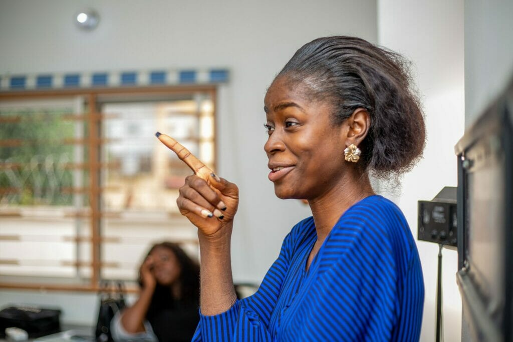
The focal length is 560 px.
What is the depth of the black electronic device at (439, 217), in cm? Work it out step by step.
Edges: (445, 186), (445, 246)
Actual size ~ 17.1 cm
Size in the image = 246 - 186 = 60 px
Depth = focal length * actual size / size in the image = 560 * 17.1 / 60 = 159.6 cm
